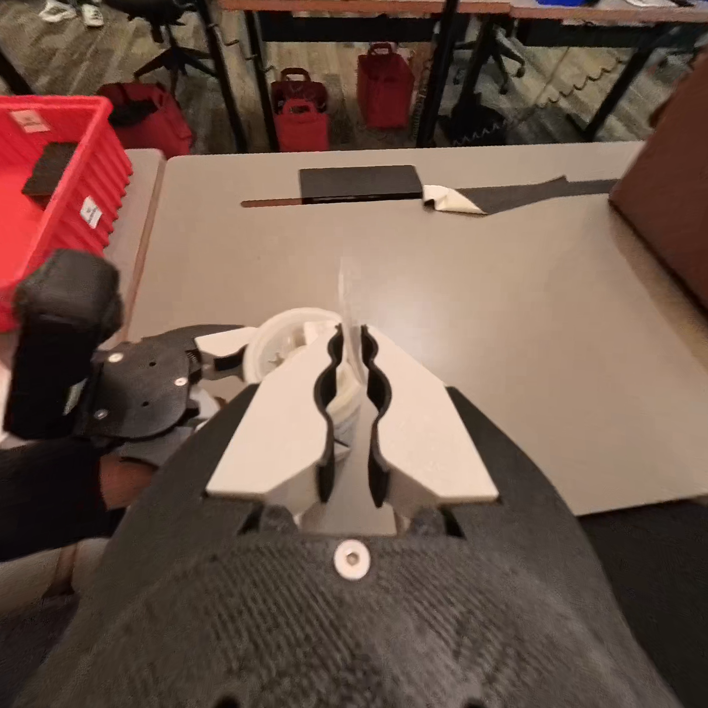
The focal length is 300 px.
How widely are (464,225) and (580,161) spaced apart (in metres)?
0.395

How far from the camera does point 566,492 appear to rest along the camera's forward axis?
1.180 feet

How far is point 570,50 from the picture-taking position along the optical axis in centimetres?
287.8

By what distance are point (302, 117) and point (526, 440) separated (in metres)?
1.973

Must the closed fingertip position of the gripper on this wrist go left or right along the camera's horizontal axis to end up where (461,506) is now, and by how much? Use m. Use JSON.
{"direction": "right", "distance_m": 0.023}

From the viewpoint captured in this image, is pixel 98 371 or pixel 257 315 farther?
pixel 257 315

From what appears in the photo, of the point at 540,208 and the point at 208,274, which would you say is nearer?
the point at 208,274

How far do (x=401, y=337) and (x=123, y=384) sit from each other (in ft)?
1.142

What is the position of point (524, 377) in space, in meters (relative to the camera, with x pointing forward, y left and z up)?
(0.430, -0.246, -0.033)

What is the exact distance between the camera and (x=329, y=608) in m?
0.044

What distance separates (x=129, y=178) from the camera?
56.8 cm

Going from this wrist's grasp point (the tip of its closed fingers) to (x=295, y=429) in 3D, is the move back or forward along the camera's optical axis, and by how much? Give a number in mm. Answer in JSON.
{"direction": "back", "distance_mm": 74}

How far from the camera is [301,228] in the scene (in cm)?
55.0

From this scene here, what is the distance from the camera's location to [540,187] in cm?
64.1

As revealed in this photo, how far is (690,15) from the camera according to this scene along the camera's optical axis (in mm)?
1371

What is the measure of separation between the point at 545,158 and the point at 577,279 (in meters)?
0.371

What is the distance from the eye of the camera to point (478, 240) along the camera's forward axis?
0.557m

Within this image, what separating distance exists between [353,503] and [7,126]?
2.745 ft

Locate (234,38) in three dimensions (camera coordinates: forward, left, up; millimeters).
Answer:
(2619, 1052, 2782)

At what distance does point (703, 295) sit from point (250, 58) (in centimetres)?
192.1

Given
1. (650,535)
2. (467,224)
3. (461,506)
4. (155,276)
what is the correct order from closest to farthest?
(461,506) → (650,535) → (155,276) → (467,224)

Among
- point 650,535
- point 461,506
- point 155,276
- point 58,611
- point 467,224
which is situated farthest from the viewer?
point 467,224

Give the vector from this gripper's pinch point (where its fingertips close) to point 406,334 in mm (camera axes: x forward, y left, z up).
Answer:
(302, -80, 16)

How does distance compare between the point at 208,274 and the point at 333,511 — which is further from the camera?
the point at 208,274

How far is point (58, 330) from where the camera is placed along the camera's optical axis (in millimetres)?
116

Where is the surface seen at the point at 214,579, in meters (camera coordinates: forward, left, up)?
(0.047, 0.022, -0.036)

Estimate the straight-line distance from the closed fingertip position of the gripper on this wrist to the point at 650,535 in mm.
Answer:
445
